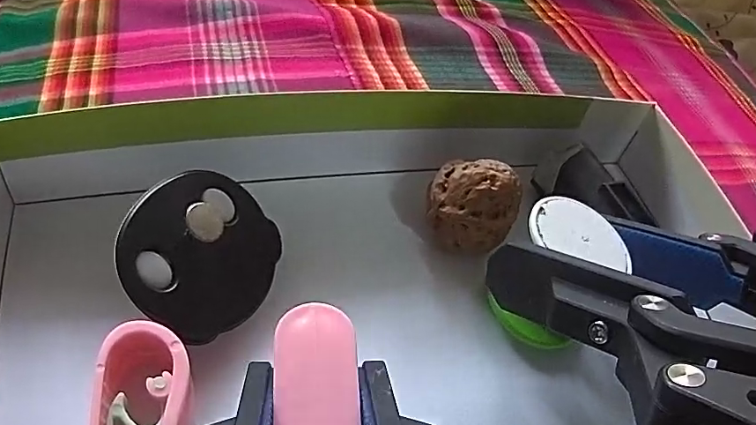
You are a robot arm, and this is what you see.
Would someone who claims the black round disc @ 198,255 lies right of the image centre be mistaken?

Yes

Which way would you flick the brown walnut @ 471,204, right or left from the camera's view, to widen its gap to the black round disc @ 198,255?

Right

